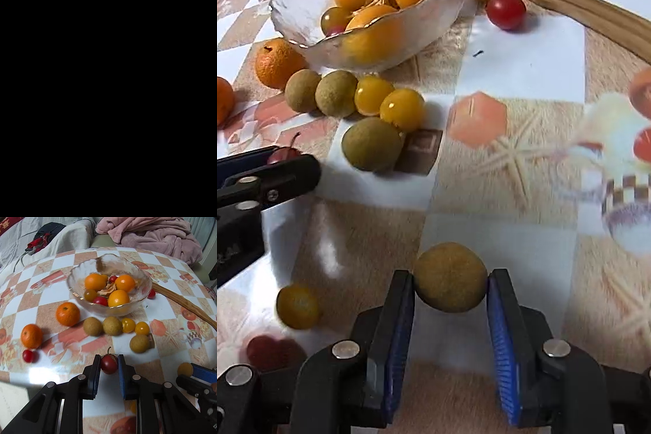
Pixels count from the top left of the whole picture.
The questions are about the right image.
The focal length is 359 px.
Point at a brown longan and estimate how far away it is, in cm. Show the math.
Position in the image: (450, 277)
Endpoints: (413, 277), (487, 277)
Apparent size = 487 − 413 = 74 px
Actual size ≈ 2.4 cm
Depth = focal length × actual size ÷ apparent size = 359 × 2.4 ÷ 74 = 11.6 cm
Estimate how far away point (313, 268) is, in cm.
16.6
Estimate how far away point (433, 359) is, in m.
0.137
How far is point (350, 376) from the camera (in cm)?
6.9
